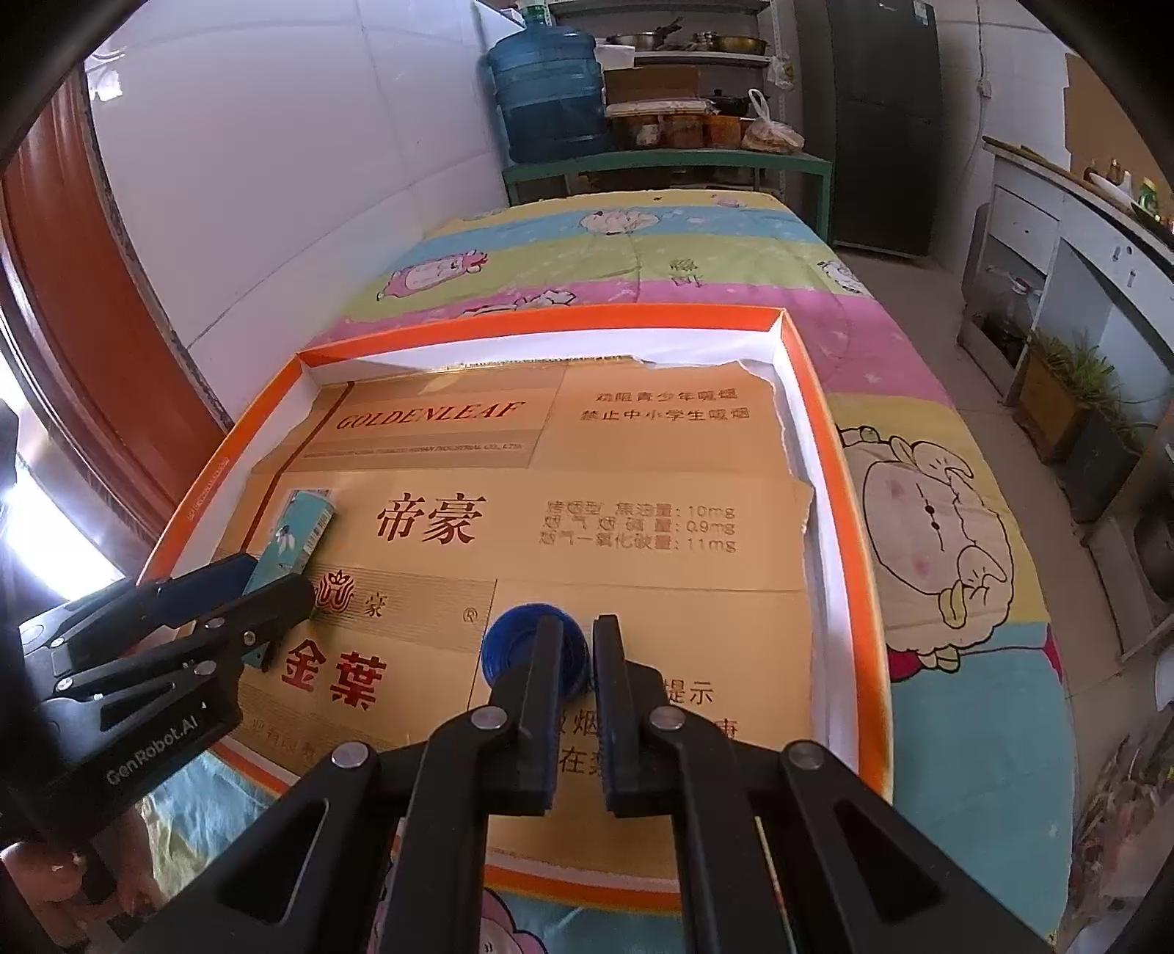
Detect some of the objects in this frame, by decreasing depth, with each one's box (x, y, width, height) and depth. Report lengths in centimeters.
1. brown cardboard sheet: [220, 360, 592, 518]; 16.0 cm
2. blue plastic bottle cap: [481, 603, 108, 98]; 12.7 cm
3. orange and white tray: [142, 304, 750, 606]; 9.4 cm

